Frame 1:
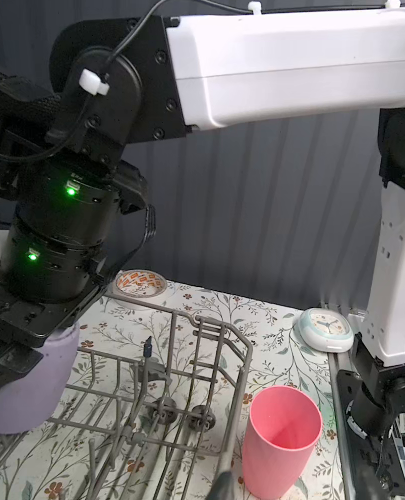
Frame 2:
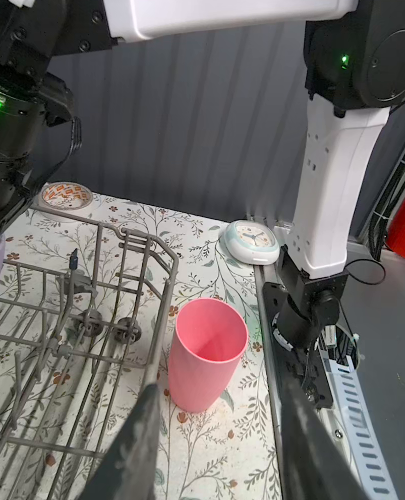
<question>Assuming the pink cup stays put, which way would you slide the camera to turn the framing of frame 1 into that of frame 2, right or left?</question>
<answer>right</answer>
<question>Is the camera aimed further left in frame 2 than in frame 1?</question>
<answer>no</answer>
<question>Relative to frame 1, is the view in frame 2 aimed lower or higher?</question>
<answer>lower</answer>
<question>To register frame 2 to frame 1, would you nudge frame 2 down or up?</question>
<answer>down</answer>
